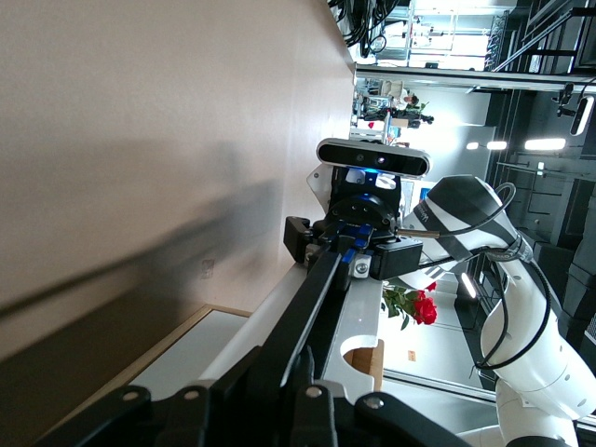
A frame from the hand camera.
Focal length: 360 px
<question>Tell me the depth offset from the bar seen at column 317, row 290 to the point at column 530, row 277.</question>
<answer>From the camera, the point at column 530, row 277 is more distant than the bar seen at column 317, row 290 by 31.0 centimetres.</answer>
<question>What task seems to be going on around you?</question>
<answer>No clear task is visible; another robot arm with a camera on it is next to a plain wall, with red flowers behind it.</answer>
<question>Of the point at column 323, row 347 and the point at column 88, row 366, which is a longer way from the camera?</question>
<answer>In terms of distance to the camera, between the point at column 323, row 347 and the point at column 88, row 366 the larger belongs to the point at column 88, row 366.</answer>
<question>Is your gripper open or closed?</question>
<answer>It's hard to tell from this view</answer>
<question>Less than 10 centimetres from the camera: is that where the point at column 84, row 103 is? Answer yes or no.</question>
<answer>No</answer>
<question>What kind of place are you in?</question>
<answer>An indoor lab or workshop</answer>
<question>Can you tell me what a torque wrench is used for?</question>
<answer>It is used to tighten bolts or nuts to a specific torque.</answer>
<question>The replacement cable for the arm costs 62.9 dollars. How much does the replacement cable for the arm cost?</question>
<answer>The replacement cable costs 62.9 dollars.</answer>
